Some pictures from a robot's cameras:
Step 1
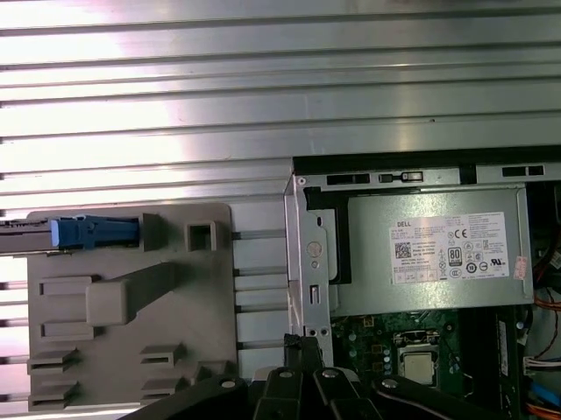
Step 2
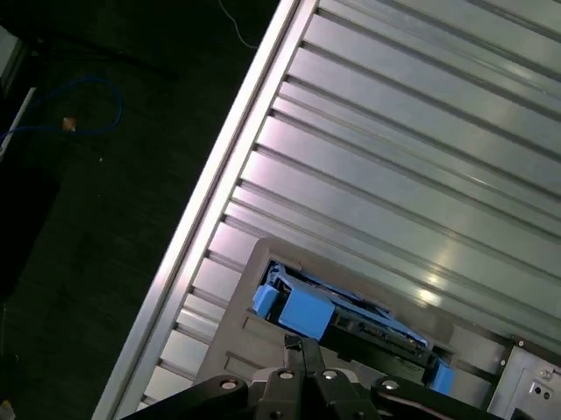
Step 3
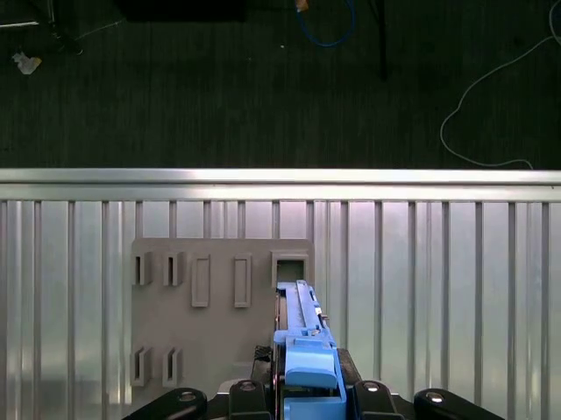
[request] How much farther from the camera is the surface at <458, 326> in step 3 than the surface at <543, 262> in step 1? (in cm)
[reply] 8.4
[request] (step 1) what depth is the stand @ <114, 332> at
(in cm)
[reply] 36.5
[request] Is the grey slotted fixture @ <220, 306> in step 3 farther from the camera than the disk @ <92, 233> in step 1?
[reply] yes
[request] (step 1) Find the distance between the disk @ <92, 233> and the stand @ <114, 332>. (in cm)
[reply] 16.6
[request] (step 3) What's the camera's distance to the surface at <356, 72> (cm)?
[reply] 123.3
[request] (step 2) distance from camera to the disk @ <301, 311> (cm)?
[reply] 19.4
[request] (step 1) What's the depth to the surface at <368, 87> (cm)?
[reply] 38.8
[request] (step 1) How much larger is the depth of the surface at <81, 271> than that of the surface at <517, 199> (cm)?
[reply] 14.1
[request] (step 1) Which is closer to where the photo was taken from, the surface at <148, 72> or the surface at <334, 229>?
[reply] surface at <334, 229>
